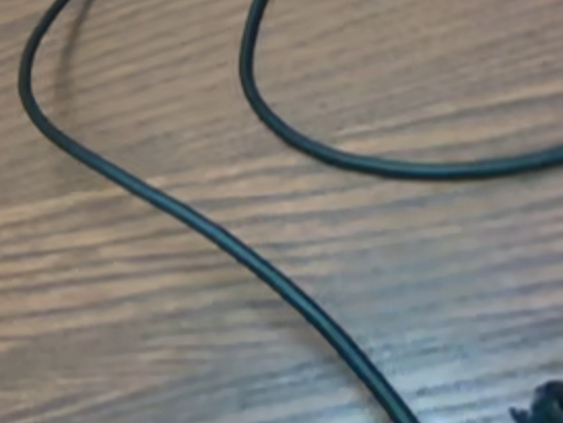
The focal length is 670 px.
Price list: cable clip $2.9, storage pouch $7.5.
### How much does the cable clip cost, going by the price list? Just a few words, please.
It costs $2.9.

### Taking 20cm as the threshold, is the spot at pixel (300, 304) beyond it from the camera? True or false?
false

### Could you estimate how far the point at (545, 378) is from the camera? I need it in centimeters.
16.5

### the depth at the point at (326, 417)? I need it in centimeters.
17.0

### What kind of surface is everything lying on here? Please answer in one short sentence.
It is a brown surface with a wood-grain pattern.

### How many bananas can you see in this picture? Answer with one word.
Zero

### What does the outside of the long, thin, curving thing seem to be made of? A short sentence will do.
It seems to be covered in smooth, dark rubber or plastic.

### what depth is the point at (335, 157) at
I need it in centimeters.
20.9

